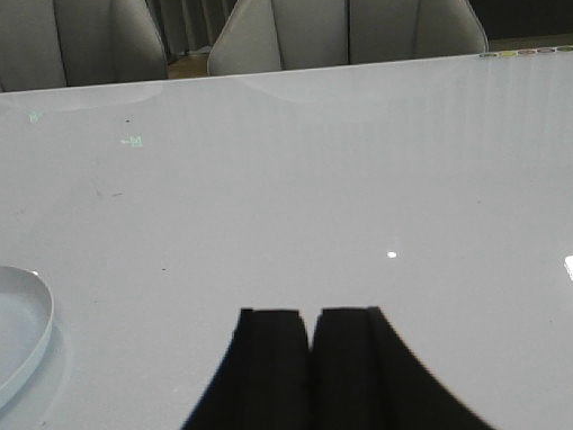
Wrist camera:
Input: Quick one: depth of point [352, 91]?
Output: Depth: 756 mm.
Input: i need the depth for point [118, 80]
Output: Maybe 1166 mm.
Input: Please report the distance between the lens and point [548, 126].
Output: 590 mm from the camera.
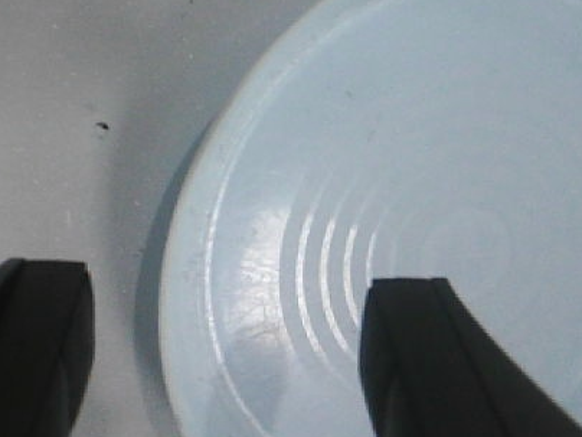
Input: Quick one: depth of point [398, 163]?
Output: Depth: 204 mm.
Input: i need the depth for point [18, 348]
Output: Maybe 92 mm.
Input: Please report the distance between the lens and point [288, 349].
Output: 207 mm from the camera.
